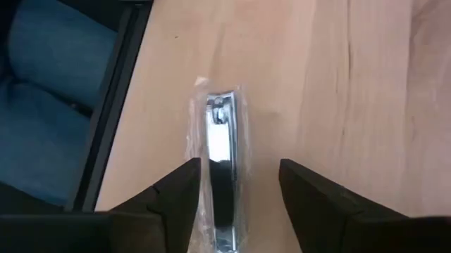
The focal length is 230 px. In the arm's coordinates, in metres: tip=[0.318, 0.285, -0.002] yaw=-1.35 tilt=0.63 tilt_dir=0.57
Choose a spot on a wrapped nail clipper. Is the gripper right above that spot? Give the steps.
Wrapped nail clipper: at (220, 152)
Spot straight below the gripper: (247, 167)
Offset right in the picture ~ -0.012 m
Offset up in the picture ~ 0.008 m
Picture right, in the arm's axes = (cos(yaw), sin(yaw)) = (cos(-1.35), sin(-1.35)) = (0.219, -0.976)
Picture up, in the arm's axes = (-sin(yaw), cos(yaw)) = (0.976, 0.219)
Move = offset right * picture right + offset up * picture up = -0.012 * (0.219, -0.976) + 0.008 * (0.976, 0.219) = (0.005, 0.013) m
Goal = tip + move = (0.318, 0.285) + (0.005, 0.013) = (0.323, 0.298) m
Distance to move = sqrt(0.005**2 + 0.013**2) = 0.014 m
Lined up (within 0.02 m)? 0.014 < 0.02, so yes
